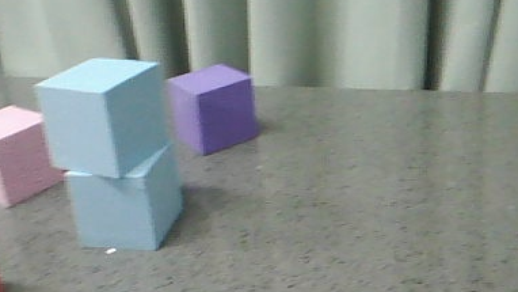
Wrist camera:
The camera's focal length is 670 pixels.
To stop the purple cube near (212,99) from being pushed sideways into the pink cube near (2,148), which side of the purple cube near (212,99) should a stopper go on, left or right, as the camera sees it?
left
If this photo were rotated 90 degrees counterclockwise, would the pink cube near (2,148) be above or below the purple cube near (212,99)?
below
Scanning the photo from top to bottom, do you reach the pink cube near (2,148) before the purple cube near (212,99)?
no
